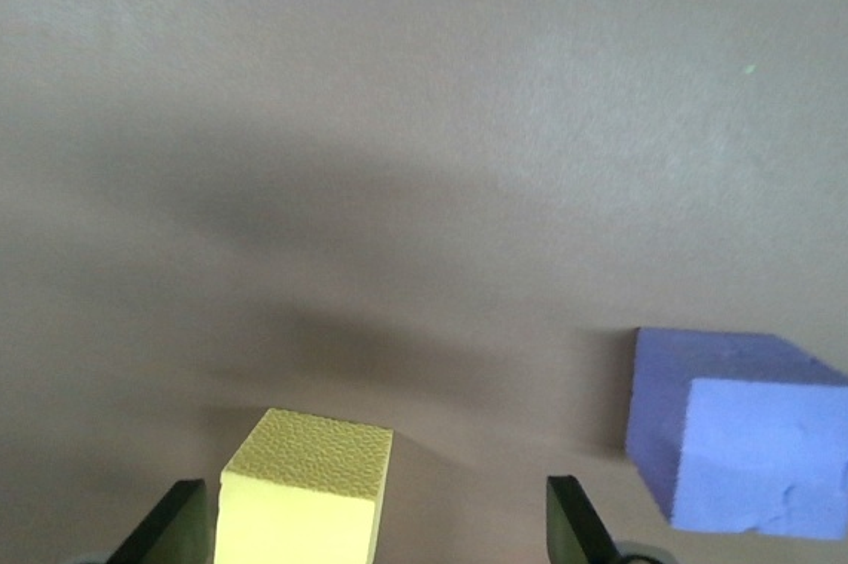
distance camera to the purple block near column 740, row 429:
19.4 cm
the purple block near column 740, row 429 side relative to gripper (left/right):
right
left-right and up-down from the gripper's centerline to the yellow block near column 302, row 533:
3.1 cm to the left; 4.0 cm down
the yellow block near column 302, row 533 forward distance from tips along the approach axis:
4.2 cm
